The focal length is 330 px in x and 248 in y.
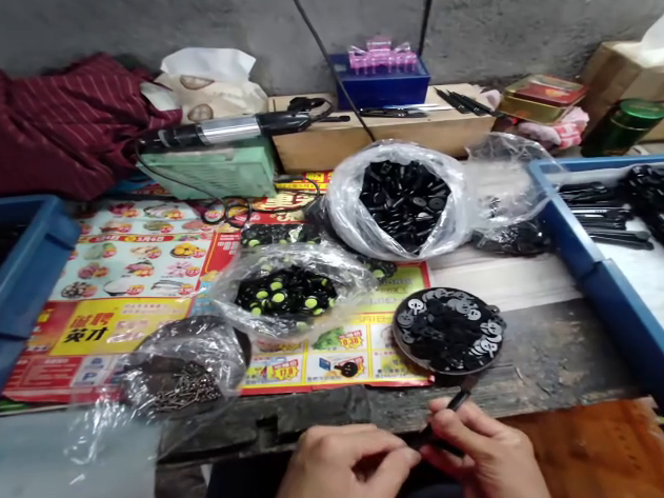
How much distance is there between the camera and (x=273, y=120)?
43.5cm

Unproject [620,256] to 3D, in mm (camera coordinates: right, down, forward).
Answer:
(386, 14, 397)

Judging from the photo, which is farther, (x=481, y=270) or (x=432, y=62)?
(x=432, y=62)

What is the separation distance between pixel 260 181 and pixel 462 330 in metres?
0.375

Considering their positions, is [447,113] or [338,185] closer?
[338,185]

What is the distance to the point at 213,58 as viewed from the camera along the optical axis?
1.452 ft

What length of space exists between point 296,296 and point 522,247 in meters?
0.299

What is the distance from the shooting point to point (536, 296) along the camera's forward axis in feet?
1.227

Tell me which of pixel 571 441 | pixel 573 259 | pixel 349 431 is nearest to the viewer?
pixel 349 431

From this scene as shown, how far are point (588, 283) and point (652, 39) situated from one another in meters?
0.473

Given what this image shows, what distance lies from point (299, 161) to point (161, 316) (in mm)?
334

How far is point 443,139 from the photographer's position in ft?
1.642

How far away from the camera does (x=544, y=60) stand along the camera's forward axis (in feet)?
1.587

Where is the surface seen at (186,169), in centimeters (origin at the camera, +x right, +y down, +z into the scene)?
(-19.1, -14.2, 46.1)

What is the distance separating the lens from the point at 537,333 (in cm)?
35.9

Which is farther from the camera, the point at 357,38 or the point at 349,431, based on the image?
the point at 357,38

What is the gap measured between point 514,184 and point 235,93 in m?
0.419

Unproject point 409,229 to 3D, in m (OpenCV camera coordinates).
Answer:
(0.095, -0.032, 0.389)

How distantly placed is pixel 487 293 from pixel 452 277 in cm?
4.9

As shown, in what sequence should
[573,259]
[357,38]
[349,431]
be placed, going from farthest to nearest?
[357,38] > [573,259] > [349,431]

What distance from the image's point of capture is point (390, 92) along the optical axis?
0.468 m

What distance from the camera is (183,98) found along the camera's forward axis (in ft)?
1.619

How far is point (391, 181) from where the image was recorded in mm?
407
